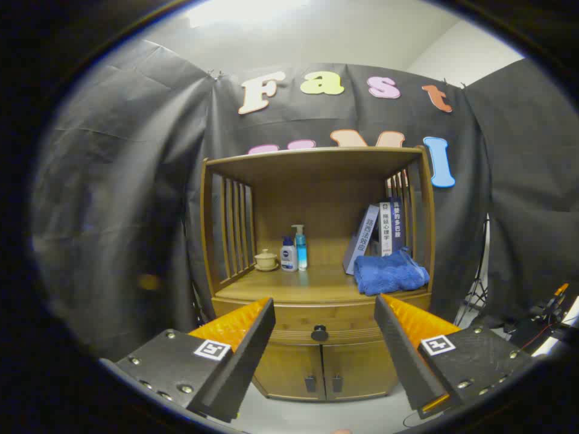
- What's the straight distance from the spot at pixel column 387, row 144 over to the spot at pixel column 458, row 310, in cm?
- 123.9 cm
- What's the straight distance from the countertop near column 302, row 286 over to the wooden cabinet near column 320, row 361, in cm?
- 25.2 cm
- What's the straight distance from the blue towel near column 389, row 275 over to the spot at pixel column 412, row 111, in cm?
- 103.0 cm
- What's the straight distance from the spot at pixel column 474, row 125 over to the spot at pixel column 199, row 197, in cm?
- 169.3 cm
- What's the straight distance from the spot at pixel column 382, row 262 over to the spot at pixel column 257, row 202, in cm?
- 55.2 cm
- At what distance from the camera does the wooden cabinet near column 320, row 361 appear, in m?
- 0.371 m
